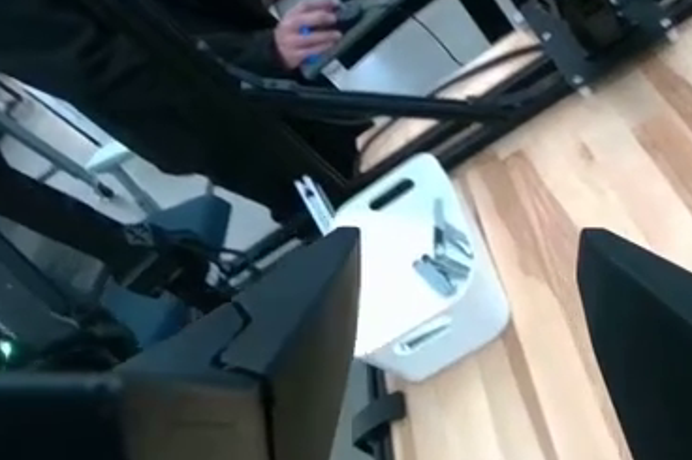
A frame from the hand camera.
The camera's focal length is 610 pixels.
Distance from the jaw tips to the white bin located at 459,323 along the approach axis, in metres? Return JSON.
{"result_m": 0.339}
